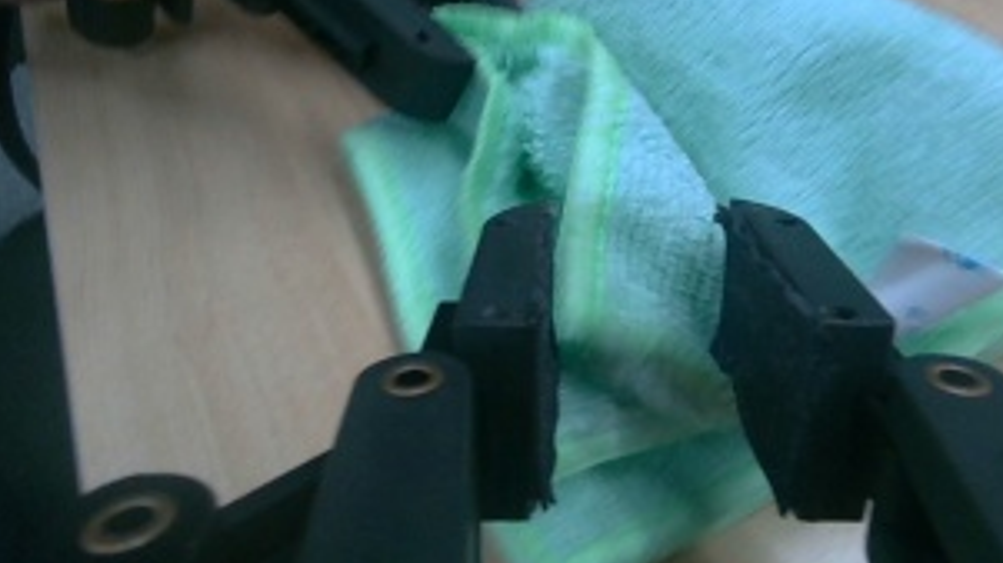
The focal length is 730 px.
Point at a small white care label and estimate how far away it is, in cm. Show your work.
Location: (931, 278)
Edges: (914, 236), (955, 312)
Span in pixels = √((955 − 914)² + (312 − 236)²) = 86 px
True span ≈ 1.2 cm
Depth = focal length × true span / span in pixels = 730 × 1.2 / 86 = 10.2 cm
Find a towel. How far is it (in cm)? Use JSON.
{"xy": [711, 74], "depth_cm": 14.2}
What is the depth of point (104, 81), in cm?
23.0
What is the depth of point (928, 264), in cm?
10.2
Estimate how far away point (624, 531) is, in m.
0.103
